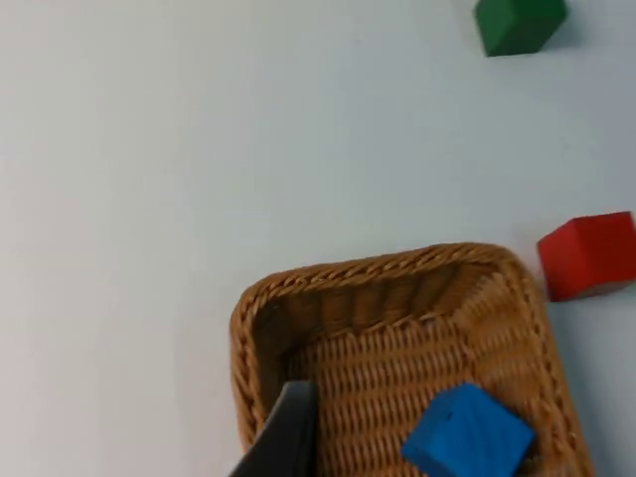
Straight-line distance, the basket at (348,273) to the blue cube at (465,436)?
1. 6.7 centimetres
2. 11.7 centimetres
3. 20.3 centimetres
2
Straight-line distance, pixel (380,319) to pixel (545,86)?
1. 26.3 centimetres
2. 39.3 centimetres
1
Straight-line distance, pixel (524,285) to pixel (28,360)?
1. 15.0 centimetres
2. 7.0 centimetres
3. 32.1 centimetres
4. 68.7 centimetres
3
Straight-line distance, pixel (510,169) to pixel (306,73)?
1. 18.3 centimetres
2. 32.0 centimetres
1
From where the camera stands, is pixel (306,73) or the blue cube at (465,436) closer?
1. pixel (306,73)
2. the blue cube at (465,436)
2
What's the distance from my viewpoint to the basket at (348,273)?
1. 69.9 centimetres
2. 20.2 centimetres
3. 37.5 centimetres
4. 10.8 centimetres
3
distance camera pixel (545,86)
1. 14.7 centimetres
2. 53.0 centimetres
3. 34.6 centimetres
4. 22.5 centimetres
2
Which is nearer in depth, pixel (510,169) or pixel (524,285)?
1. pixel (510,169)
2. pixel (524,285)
2
